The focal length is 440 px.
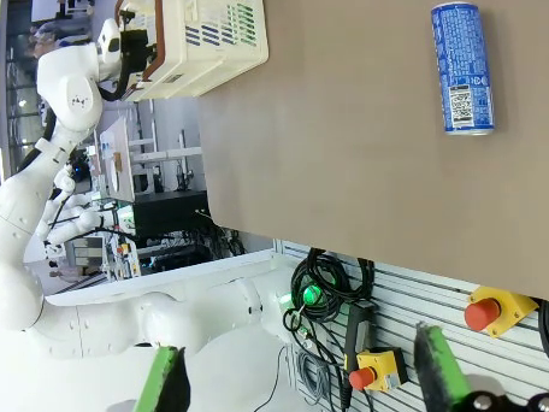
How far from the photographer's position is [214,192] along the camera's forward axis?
43.26 inches

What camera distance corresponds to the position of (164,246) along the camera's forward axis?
3636 millimetres

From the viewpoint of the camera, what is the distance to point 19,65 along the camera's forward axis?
590.5 centimetres

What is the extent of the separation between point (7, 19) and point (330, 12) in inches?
284.92

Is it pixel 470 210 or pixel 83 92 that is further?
pixel 83 92

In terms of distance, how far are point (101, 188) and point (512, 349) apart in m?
3.748

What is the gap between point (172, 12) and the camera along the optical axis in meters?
0.674

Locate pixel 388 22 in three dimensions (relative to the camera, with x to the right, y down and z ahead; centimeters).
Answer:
(14.3, -23.8, 51.3)

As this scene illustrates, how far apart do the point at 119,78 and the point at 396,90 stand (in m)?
0.581

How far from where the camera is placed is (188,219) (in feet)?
9.851

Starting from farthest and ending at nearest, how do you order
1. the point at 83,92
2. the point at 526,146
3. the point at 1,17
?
the point at 1,17
the point at 83,92
the point at 526,146

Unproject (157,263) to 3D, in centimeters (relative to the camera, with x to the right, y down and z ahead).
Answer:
(-98.4, 46.9, 352.4)

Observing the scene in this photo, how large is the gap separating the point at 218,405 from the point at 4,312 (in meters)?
1.415

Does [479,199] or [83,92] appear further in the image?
[83,92]

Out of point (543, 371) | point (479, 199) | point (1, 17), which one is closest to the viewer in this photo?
point (479, 199)

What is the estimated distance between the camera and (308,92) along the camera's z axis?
686mm

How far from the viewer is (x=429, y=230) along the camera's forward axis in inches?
20.24

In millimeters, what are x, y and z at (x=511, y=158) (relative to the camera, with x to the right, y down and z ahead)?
(242, -51, 400)

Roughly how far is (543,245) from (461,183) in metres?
0.121

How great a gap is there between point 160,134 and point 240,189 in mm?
4067

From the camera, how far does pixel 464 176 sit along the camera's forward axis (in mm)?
457

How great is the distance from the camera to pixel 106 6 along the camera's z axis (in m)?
5.777

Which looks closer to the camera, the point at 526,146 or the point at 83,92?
the point at 526,146
